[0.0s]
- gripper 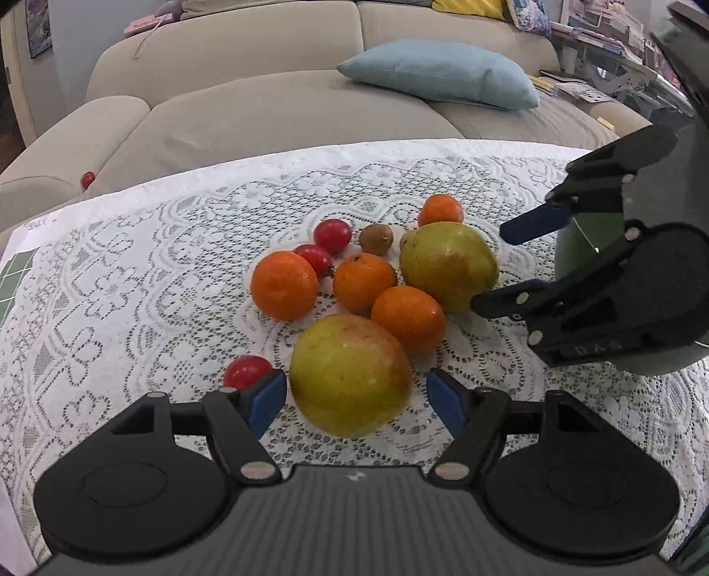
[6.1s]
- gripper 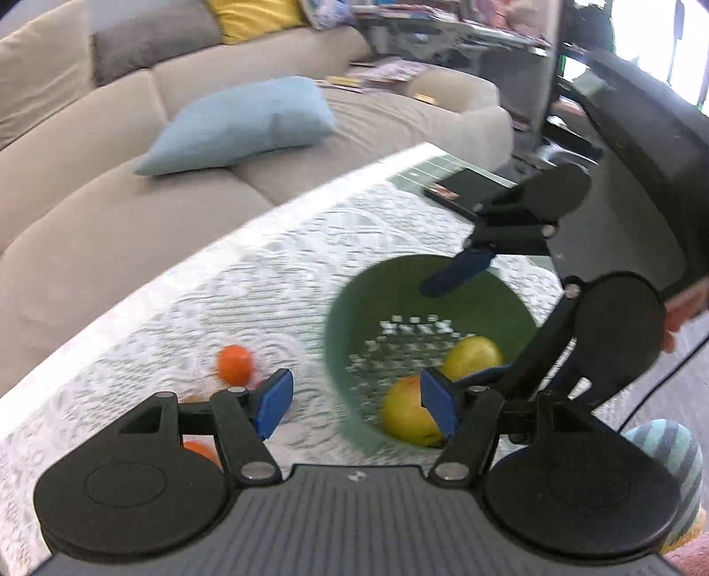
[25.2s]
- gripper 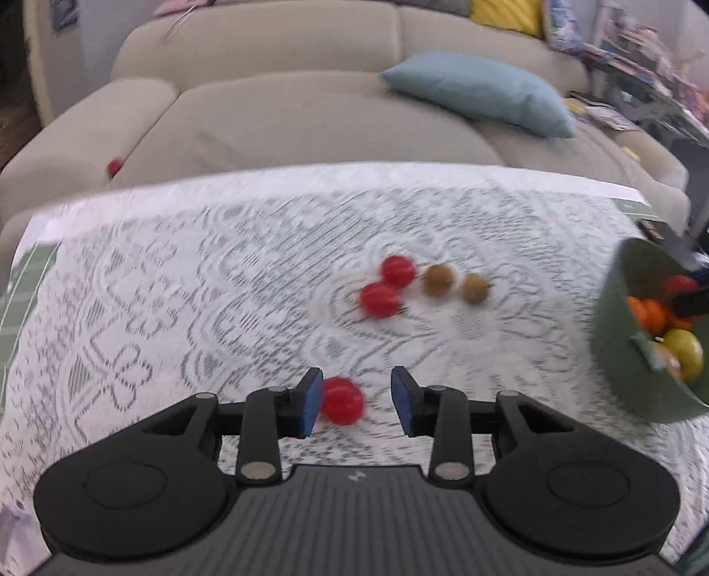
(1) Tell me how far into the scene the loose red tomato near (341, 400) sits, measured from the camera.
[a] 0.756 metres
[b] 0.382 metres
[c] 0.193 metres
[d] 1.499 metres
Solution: c
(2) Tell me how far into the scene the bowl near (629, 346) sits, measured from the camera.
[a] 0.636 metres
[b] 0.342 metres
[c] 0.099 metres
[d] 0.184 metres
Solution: d
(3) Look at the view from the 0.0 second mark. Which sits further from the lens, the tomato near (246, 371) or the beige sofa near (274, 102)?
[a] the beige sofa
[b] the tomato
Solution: a
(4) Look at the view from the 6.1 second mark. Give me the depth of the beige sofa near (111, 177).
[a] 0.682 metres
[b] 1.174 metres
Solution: a
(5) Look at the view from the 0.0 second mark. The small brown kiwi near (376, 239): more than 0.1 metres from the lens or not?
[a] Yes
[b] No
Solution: a
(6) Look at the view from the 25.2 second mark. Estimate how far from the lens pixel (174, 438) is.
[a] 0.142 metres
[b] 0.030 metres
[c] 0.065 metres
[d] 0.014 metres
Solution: c
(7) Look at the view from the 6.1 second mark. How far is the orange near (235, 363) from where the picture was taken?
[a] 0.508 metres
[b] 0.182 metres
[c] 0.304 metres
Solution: c
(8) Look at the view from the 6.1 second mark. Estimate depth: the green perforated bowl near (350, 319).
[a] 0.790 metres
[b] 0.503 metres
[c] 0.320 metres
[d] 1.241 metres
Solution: c
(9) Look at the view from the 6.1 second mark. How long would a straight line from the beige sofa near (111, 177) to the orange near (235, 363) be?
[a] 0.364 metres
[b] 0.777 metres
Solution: b
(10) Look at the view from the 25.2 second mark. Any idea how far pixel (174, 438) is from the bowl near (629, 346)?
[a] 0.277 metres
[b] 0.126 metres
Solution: a
